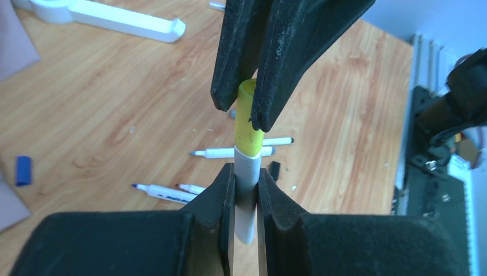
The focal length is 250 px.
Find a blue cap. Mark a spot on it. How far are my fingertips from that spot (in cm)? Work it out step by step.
Where the fingertips would meet: pixel (246, 171), depth ≈ 14.9 cm
Blue cap: pixel (23, 170), depth ≈ 25.0 cm
Forward = object depth - fingertip depth = 25.0 - 14.9 = 10.1 cm
Right of the fingertips ≈ -22.8 cm
Down from the fingertips ≈ 1.2 cm
Total distance = √(forward² + right² + down²) = √(10.1² + (-22.8)² + 1.2²) = 25.0 cm
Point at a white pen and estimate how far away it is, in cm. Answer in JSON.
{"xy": [246, 218], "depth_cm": 13.2}
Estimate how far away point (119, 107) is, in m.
0.318
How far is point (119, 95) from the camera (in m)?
0.326
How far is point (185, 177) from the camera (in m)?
0.294
